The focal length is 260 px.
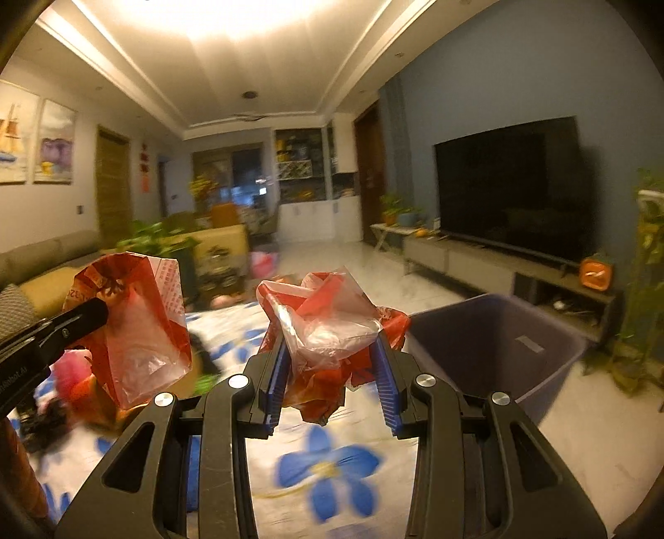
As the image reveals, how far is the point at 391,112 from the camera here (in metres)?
2.880

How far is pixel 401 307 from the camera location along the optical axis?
1.814 metres

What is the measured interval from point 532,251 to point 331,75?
3403 millimetres

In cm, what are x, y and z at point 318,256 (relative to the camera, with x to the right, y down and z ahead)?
(-19.3, -22.4, 374.0)

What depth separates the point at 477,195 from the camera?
5.469 feet

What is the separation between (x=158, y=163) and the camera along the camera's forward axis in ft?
11.993

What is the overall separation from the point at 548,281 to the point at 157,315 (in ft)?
4.863

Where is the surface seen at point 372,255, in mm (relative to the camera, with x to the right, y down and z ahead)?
(553, -219, 3432)

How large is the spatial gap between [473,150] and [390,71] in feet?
6.144

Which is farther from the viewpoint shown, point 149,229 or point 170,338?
point 149,229

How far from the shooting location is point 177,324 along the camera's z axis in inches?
5.09

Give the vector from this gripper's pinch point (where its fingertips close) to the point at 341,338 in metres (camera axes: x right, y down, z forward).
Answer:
(0.003, -0.009, -0.026)

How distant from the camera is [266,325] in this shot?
16.69 inches

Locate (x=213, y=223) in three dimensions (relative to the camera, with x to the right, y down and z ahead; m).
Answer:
(-1.503, -0.617, 3.010)

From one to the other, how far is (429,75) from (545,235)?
78.41 inches

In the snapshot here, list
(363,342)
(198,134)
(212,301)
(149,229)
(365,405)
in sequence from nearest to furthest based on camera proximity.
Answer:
1. (363,342)
2. (365,405)
3. (149,229)
4. (212,301)
5. (198,134)

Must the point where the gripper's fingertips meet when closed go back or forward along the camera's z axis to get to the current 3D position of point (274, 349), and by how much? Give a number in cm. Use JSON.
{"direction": "back", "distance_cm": 3.3}

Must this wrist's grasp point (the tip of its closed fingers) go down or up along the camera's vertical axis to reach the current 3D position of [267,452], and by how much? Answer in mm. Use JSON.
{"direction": "down", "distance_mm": 133}

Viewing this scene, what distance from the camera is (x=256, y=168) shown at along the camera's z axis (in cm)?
473.8

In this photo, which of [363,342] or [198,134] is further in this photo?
[198,134]

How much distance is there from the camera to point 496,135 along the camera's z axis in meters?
1.315

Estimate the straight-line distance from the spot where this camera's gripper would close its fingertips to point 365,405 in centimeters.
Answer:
16.6

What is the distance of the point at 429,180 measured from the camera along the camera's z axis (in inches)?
98.04

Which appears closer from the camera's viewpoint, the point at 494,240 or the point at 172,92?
the point at 494,240

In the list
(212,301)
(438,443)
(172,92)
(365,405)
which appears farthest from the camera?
(172,92)

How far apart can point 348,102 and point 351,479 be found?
452.2 cm

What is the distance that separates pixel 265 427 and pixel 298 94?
4567mm
